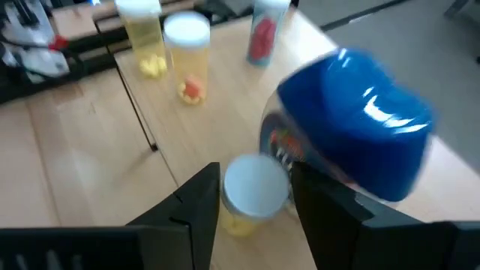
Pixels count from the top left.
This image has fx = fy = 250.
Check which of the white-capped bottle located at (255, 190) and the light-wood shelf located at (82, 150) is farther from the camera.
the light-wood shelf
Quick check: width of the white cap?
2.5 centimeters
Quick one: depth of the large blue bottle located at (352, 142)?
8.3 centimeters
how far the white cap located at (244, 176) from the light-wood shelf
29.7 centimeters
